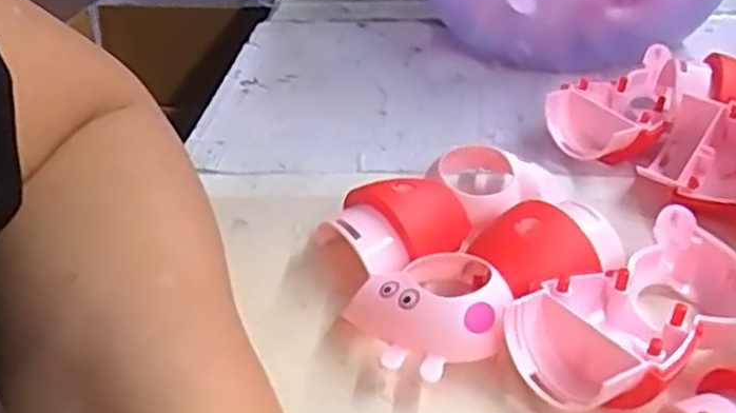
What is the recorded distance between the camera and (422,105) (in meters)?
0.437

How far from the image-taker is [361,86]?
466 mm

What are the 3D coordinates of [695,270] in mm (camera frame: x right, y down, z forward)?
(123, 24, 290)

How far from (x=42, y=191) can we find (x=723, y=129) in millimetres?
283

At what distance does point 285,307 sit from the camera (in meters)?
0.304

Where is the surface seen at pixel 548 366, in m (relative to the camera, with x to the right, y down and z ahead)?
(0.060, 0.053, 0.255)

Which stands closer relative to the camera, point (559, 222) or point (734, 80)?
point (559, 222)

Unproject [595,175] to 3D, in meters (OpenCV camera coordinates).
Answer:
(0.109, -0.015, 0.365)

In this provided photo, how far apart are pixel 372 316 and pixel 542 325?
5.9 cm

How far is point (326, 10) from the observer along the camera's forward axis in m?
0.581

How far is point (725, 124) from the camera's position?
33.7 centimetres

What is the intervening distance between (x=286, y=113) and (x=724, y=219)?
0.787ft

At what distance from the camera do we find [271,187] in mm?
372

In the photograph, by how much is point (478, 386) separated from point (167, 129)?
0.157 meters

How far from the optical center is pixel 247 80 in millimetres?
482

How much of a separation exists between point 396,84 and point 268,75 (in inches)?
3.33

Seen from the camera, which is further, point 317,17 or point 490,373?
point 317,17

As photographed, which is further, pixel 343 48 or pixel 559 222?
pixel 343 48

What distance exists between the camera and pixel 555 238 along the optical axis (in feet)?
0.924

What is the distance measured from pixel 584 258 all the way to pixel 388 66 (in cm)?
24.7

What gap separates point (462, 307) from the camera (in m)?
0.258

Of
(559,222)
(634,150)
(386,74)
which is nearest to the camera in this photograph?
(559,222)

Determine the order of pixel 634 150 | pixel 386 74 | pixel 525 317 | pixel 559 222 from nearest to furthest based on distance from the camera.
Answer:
pixel 525 317, pixel 559 222, pixel 634 150, pixel 386 74
